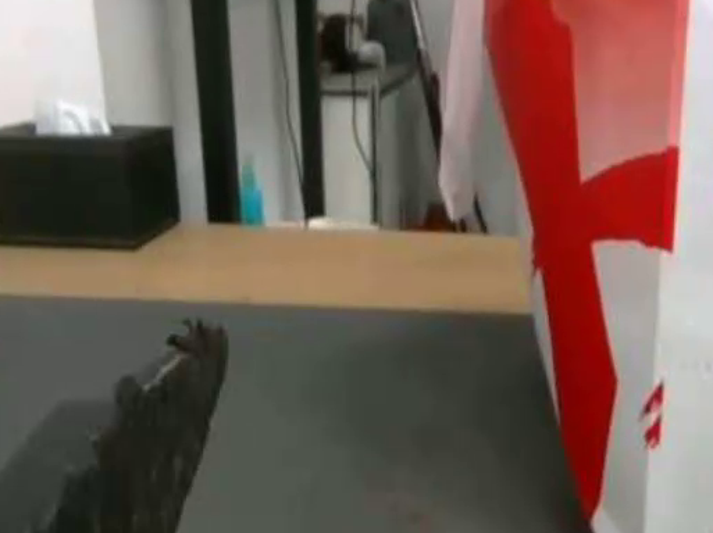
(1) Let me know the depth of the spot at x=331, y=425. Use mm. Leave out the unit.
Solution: 461
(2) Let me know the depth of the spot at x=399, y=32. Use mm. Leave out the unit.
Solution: 2654
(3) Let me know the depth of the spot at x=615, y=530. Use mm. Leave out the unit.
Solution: 297
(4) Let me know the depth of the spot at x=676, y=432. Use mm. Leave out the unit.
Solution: 268
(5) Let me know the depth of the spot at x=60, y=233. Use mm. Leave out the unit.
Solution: 850
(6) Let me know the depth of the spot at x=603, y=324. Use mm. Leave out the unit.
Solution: 289
